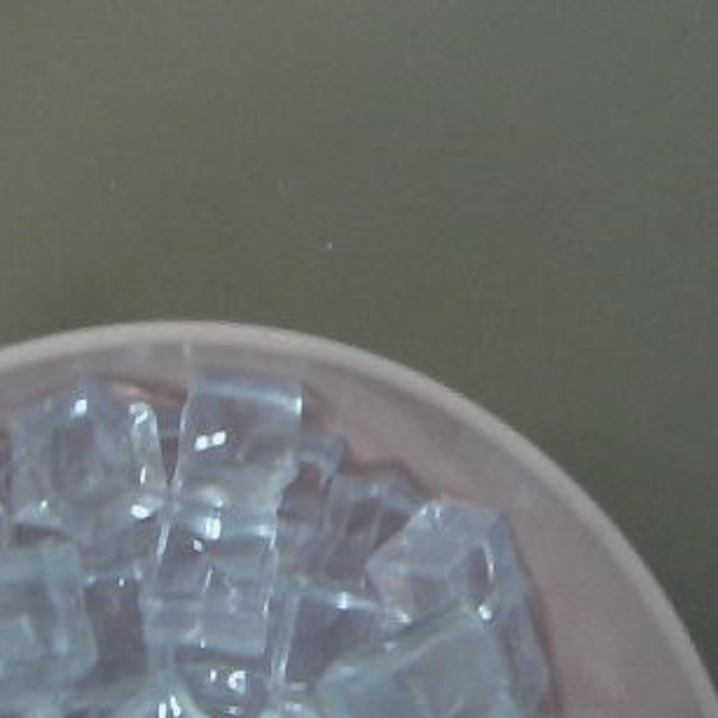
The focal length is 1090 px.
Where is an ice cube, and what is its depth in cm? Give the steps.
Pixel: (19, 620)
Opposite edges: (6, 550), (32, 700)
Size in pixels = √((32 - 6)² + (700 - 550)²) = 152 px
Real size ≈ 2.8 cm
Depth = focal length × real size / size in pixels = 1090 × 2.8 / 152 = 20.1 cm
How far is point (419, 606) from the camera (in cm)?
22.3
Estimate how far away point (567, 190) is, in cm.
31.3
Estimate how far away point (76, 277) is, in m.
0.289
